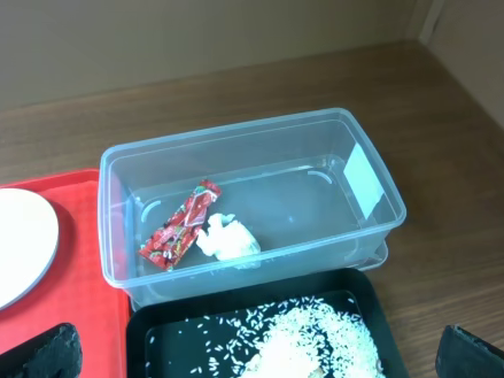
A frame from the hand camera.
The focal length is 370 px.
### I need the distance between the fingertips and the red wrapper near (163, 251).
approx. 379 mm

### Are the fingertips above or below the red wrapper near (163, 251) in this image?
below

